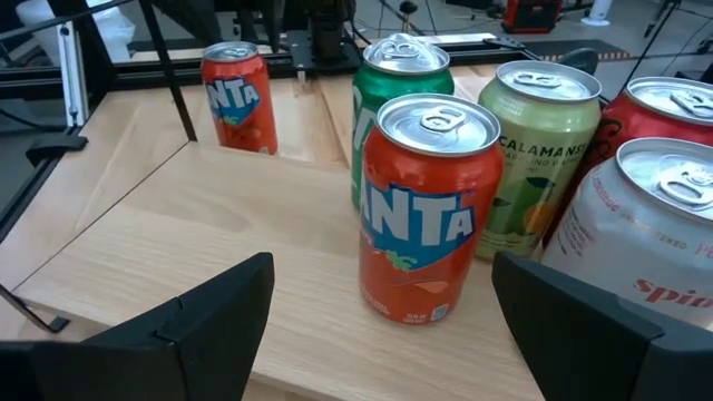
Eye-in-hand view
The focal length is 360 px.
need to line the fingers up with the green Sprite can located at (392, 82), which way, left or right?
A. left B. right
Answer: B
how far is the red Fanta can located at (429, 212) in front of gripper along the direction its pointing
A. 0.320 metres B. 0.093 metres C. 0.050 metres D. 0.172 metres
Answer: C
what correction lines the end effector up with the pale green Calamansi can located at (544, 150)? horizontal and vertical
A. 0.086 metres to the left, 0.016 metres up B. 0.086 metres to the right, 0.016 metres up
Answer: B
Euclidean distance, fingertips → the white can located at (640, 227)?
A. 0.093 metres B. 0.158 metres C. 0.055 metres
Answer: A
Suppose you drive the end effector forward by 0.04 metres. Would you still come up short of the pale green Calamansi can located at (544, 150)?
A. Yes B. No
Answer: A
